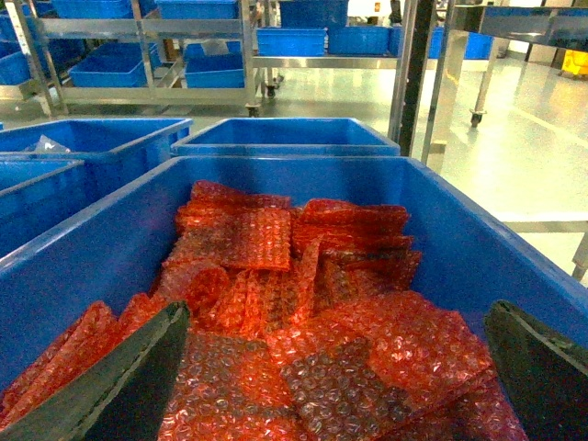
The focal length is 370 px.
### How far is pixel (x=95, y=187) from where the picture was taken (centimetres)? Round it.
56 centimetres

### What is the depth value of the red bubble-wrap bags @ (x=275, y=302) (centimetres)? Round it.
34 centimetres

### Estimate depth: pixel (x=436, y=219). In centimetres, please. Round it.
39 centimetres

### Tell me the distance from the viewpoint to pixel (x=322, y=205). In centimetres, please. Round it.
45 centimetres

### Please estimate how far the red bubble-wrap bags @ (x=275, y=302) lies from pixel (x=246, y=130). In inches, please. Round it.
28 inches

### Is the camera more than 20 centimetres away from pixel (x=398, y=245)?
yes

